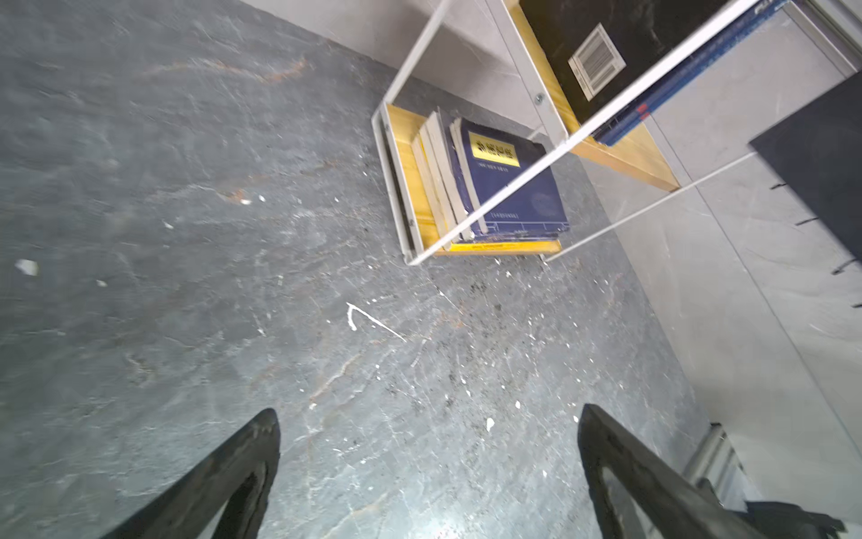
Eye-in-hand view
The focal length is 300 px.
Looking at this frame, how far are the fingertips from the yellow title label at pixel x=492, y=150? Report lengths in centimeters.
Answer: approx. 32.5 centimeters
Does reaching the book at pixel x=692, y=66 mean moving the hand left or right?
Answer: right
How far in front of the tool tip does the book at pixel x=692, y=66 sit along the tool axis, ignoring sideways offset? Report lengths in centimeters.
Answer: approx. 15.3 centimeters
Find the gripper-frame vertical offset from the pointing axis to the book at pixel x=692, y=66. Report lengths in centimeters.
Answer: 10.3 centimeters up
